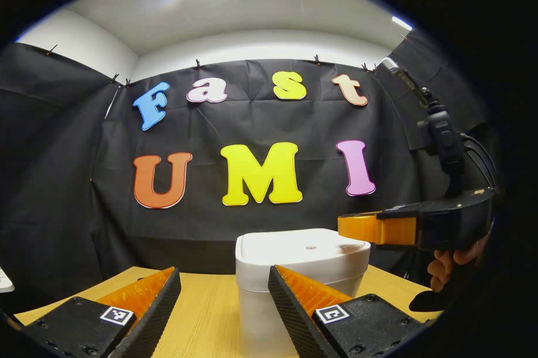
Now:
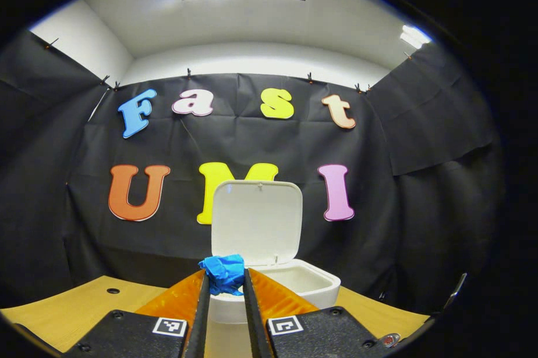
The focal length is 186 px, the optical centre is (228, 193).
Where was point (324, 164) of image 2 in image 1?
[341, 140]
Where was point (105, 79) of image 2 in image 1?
[115, 78]
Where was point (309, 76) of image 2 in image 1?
[316, 58]
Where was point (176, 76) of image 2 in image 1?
[185, 68]
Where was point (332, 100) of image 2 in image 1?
[342, 80]
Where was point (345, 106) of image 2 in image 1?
[355, 85]
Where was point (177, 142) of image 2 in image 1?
[196, 129]
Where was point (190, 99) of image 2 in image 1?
[203, 87]
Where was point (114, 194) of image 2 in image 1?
[139, 185]
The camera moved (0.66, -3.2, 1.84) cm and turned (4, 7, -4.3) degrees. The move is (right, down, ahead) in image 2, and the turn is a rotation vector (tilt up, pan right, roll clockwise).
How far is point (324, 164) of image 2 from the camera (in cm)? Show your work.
In image 1: (341, 140)
Lens distortion: too large to triangulate
Estimated depth ~ 77.0 cm
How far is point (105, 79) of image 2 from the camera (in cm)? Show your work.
In image 1: (115, 78)
Lens distortion: too large to triangulate
Estimated depth ~ 80.1 cm
